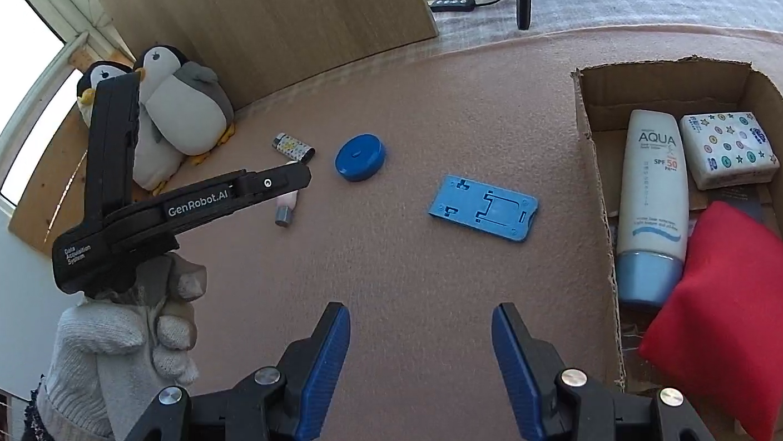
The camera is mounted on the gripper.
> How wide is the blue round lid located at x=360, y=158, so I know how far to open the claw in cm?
4.8 cm.
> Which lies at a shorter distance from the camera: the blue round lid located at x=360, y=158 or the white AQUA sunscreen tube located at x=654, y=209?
The white AQUA sunscreen tube.
